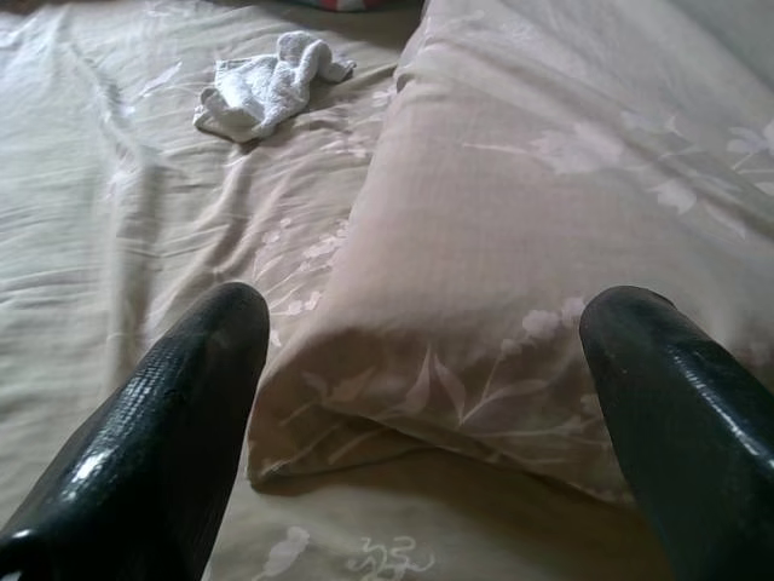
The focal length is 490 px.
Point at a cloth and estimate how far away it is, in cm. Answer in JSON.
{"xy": [259, 91], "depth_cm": 57.5}
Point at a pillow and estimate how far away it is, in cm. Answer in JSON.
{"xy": [544, 174], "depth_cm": 29.9}
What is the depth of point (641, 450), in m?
0.080
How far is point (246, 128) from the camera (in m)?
0.542
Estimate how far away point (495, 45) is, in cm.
40.6
